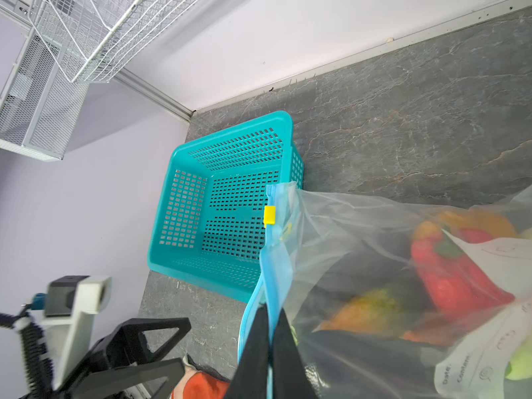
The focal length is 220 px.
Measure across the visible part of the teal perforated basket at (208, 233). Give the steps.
Real size: about 26.8 cm
Opposite edges: (196, 285), (254, 119)
Size in the image = sqrt((254 - 196)^2 + (285 - 119)^2) = 176 px
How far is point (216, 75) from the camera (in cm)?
59.2
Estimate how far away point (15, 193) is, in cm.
50.8
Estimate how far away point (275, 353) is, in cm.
6.8
